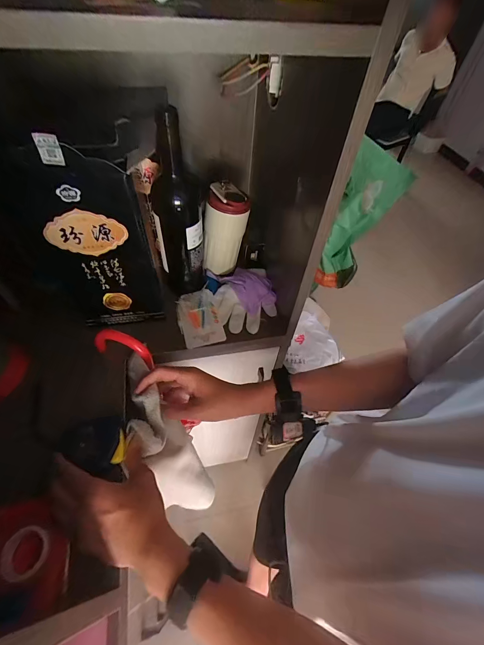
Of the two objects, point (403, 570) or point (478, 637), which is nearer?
point (478, 637)

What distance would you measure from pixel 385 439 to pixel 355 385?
82 millimetres

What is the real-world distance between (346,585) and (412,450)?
0.150m

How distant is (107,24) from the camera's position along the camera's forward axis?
0.608 ft

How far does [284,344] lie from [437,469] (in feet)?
1.020

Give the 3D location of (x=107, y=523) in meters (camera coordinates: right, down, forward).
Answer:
(-0.142, 0.212, 0.313)

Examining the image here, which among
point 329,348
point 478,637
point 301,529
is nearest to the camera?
point 478,637

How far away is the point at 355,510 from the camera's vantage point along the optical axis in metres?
0.319

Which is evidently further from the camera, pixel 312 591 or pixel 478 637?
pixel 312 591

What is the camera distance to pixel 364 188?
1.082ft

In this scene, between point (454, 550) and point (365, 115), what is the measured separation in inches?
14.10

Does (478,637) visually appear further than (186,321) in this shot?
No

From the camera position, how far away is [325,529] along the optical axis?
0.343 m

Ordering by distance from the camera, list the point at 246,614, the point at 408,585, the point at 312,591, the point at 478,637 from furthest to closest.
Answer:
1. the point at 312,591
2. the point at 246,614
3. the point at 408,585
4. the point at 478,637

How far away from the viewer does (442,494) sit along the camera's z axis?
0.784 ft

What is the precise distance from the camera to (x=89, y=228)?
0.363 m

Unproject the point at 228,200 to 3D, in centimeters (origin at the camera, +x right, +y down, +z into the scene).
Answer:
(-2.3, -20.1, 49.1)

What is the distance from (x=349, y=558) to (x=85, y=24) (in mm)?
489

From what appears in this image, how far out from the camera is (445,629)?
0.207m

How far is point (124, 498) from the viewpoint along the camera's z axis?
1.089 ft

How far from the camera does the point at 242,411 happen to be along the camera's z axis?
1.359ft

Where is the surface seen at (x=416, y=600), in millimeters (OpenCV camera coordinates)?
(136, 216, 231)

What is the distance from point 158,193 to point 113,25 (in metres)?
0.302
